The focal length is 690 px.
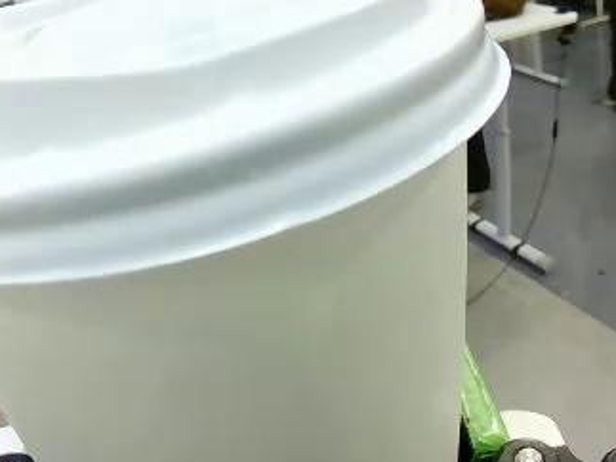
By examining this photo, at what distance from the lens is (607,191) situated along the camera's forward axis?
9.008ft

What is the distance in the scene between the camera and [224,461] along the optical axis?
0.073 m

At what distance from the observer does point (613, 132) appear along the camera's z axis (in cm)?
323.2

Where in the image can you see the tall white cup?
[205,359]

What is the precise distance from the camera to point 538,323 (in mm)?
2101

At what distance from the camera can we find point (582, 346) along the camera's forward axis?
1.967m

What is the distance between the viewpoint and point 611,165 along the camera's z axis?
2.943m

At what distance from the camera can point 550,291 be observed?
2246 millimetres

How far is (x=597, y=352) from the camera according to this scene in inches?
75.98
